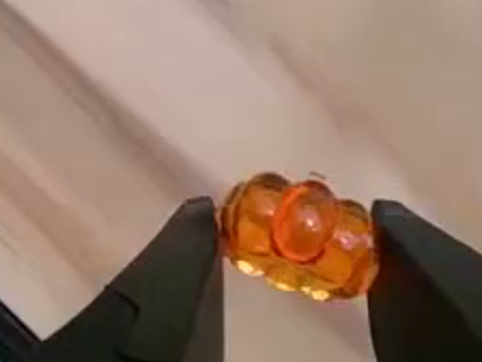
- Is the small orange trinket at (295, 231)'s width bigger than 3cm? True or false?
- False.
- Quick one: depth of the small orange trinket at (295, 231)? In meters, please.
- 0.091m.
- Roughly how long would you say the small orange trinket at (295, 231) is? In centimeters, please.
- 2.2cm.
